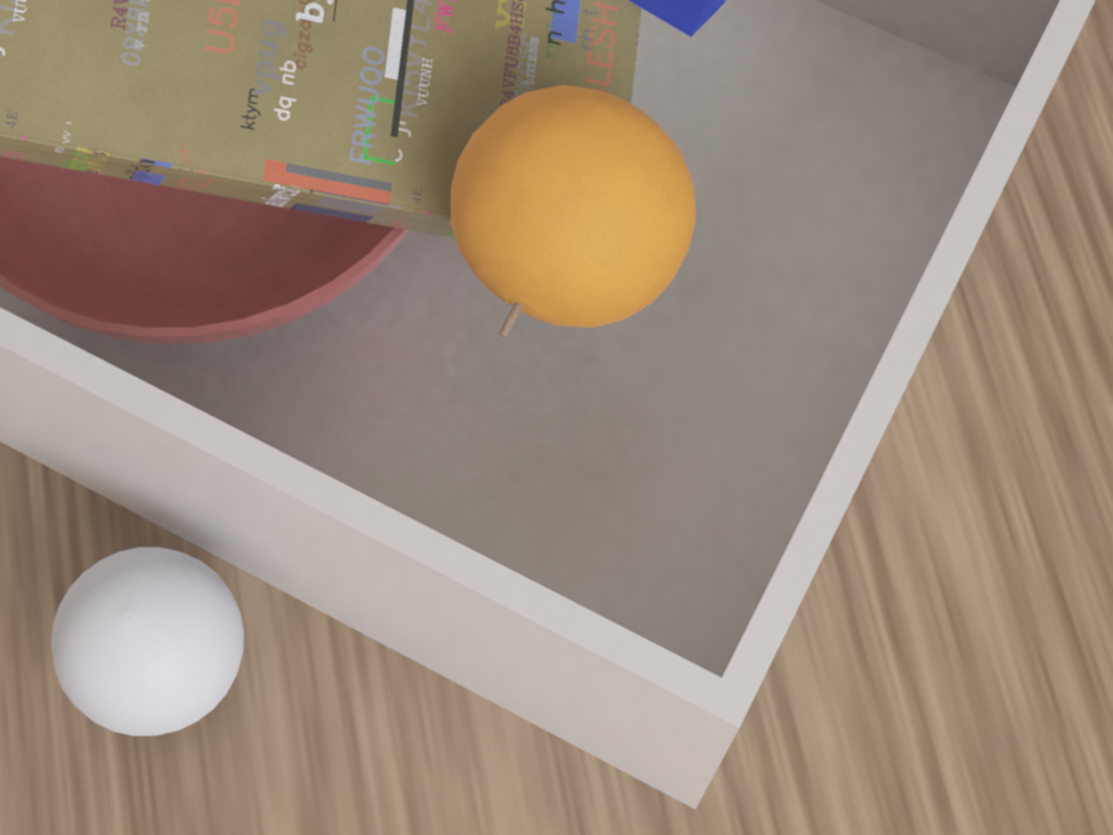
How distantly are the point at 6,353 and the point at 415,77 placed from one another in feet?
0.472

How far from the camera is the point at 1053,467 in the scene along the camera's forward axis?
567 millimetres

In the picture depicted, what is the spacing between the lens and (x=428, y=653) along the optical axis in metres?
0.519

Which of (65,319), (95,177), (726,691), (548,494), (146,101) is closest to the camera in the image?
(726,691)

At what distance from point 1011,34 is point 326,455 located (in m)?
0.283

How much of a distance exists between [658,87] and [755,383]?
0.122m

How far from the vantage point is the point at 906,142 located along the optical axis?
2.006ft

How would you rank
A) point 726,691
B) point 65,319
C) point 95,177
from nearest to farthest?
point 726,691, point 65,319, point 95,177

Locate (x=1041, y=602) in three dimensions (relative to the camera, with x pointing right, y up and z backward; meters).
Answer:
(0.158, -0.060, -0.549)

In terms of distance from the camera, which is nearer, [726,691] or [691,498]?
[726,691]

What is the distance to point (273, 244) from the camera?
58.8 centimetres

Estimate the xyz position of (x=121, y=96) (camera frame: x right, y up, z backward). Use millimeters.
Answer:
(-122, 90, -471)

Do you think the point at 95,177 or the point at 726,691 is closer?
the point at 726,691

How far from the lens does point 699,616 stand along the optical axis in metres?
0.543

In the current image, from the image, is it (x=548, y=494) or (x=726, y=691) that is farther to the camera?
(x=548, y=494)

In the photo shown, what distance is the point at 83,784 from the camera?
523mm

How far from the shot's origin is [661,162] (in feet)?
1.497

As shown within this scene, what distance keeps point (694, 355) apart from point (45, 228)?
0.741 feet

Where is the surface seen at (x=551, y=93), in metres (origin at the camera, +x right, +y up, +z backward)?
(-0.001, 0.089, -0.462)

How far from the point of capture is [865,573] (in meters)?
0.552

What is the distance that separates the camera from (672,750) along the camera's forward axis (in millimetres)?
467

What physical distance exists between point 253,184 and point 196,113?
25 mm

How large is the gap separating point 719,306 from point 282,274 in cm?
15.1
